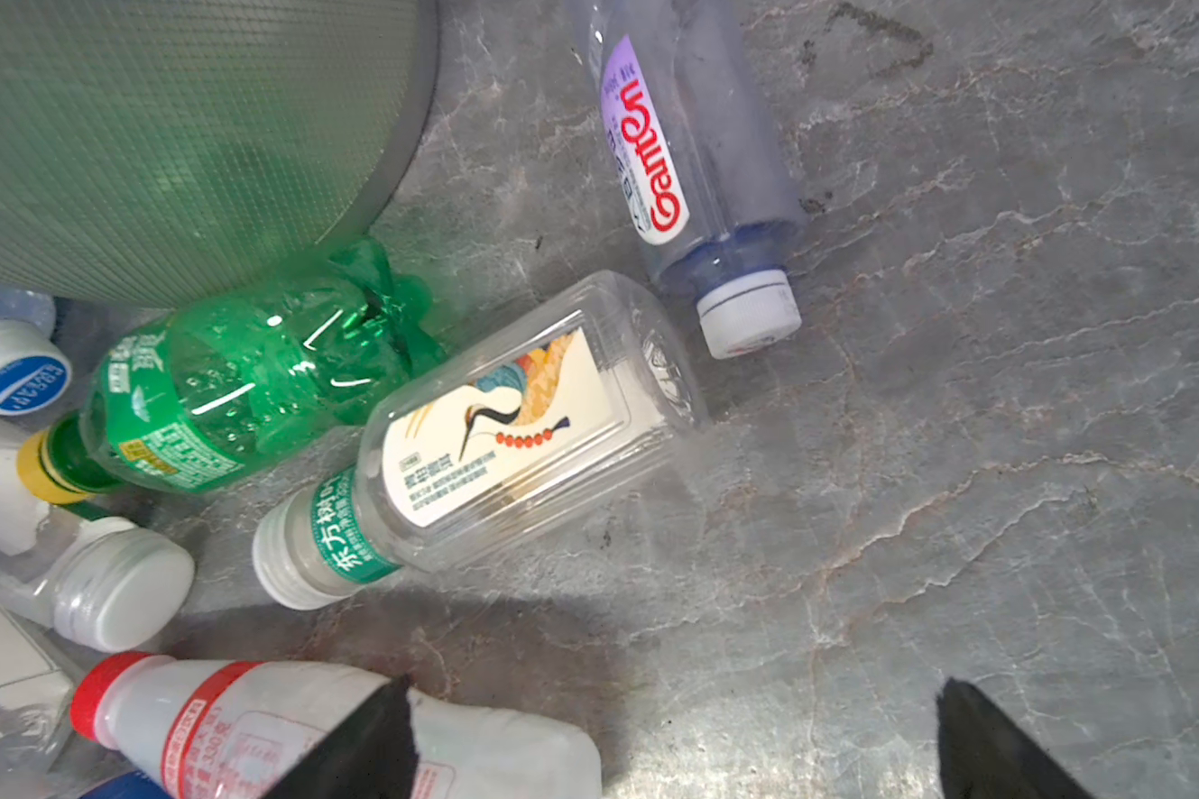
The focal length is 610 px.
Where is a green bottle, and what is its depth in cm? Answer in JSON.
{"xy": [222, 385], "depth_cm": 20.1}
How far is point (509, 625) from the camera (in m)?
0.236
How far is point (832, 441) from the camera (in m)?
0.223
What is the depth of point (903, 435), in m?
0.220
